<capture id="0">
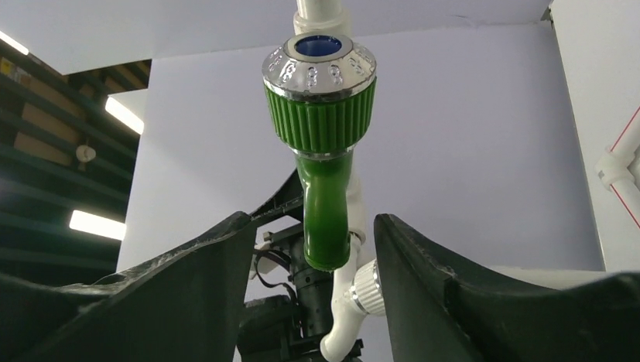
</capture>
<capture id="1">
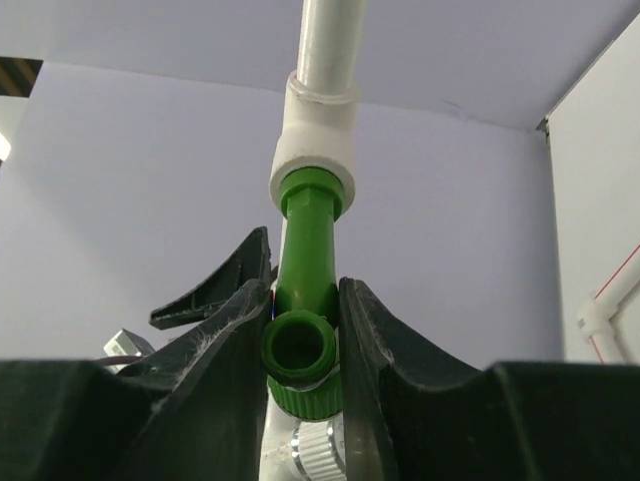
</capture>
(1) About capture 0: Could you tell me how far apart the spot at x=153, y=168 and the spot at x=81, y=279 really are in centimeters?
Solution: 184.4 centimetres
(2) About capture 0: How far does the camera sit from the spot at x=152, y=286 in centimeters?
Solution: 6.8 centimetres
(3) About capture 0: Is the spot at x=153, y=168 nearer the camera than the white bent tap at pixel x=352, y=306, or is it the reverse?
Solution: The white bent tap at pixel x=352, y=306
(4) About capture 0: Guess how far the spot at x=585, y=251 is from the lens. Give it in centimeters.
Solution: 57.5 centimetres
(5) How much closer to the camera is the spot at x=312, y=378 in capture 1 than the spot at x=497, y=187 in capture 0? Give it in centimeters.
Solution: 51.9 centimetres
